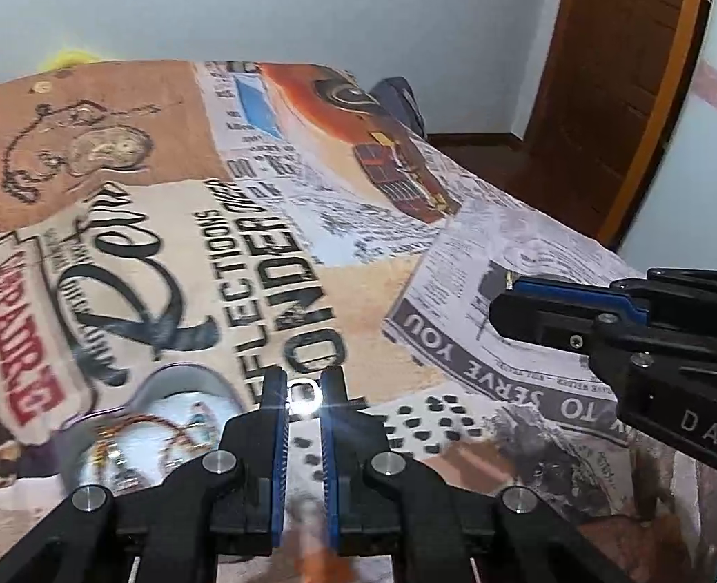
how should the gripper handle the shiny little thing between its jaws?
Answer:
hold it gently but firmly, since it's small and could easily slip out.
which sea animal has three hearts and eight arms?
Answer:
an octopus
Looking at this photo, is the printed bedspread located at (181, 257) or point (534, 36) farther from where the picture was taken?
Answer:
Point (534, 36)
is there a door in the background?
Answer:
yes, there's a brown door at the upper right.
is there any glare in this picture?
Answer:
yes, there's a bright glint right at the tips of the central gripper.
